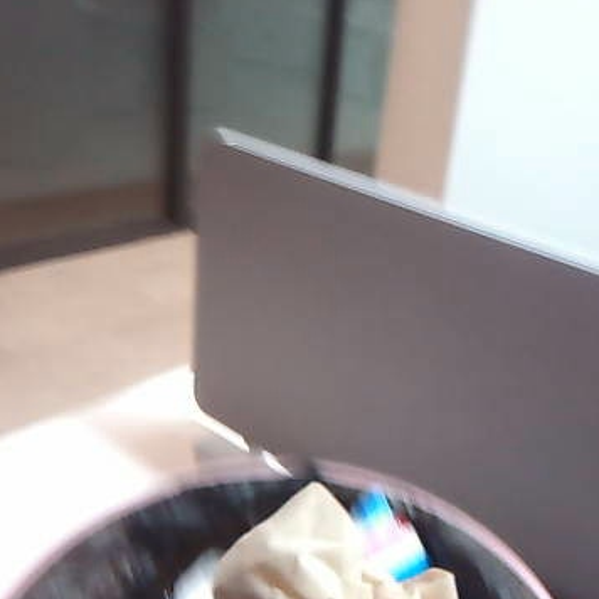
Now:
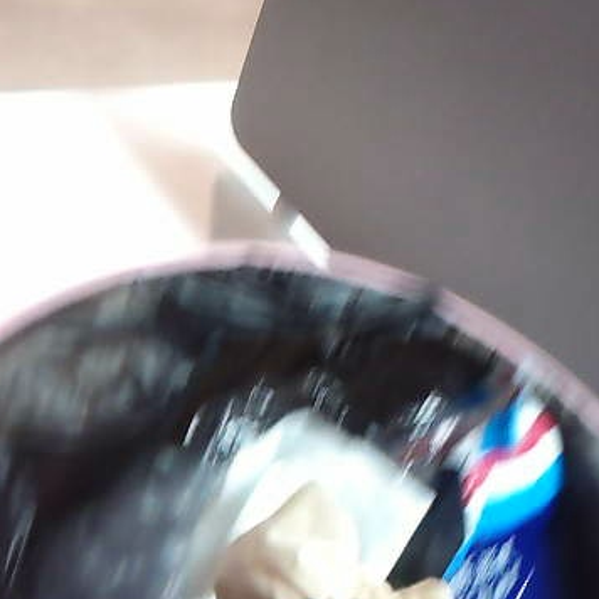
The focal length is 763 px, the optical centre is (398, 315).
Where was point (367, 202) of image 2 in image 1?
[312, 422]
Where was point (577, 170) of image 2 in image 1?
[443, 348]
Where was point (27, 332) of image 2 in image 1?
[53, 567]
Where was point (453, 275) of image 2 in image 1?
[392, 456]
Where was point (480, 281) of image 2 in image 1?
[412, 454]
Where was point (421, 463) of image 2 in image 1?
hidden
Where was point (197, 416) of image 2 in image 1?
[172, 594]
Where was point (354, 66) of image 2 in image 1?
[270, 326]
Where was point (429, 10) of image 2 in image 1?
[307, 273]
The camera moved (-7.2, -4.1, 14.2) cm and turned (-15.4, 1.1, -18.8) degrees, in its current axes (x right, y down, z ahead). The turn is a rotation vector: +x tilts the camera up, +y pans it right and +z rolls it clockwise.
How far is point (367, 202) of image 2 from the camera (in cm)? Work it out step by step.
Match in image 1: (312, 422)
Lens distortion: small
Without the rotation = (312, 422) rotated by (15.4, -1.1, 18.8) degrees = (301, 183)
Parallax in x = 301 - 367 = -66 px
Pixels from centre = 301 - 398 = -97 px
Depth = (focal length * move right - pixels from centre * move ahead) / parallax = (763 * (-7.2) - (-97) * 14.2) / (-66) = (-5493.6 - (-1377.4)) / (-66) = -4116.2 / (-66) = 62.4 cm
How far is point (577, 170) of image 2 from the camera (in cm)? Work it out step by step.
Match in image 1: (443, 348)
Lens distortion: small
Without the rotation = (443, 348) rotated by (15.4, -1.1, 18.8) degrees = (450, 155)
Parallax in x = 450 - 577 = -127 px
Pixels from centre = 450 - 398 = 52 px
Depth = (focal length * move right - pixels from centre * move ahead) / parallax = (763 * (-7.2) - 52 * 14.2) / (-127) = (-5493.6 - 738.4) / (-127) = -6232 / (-127) = 49.1 cm
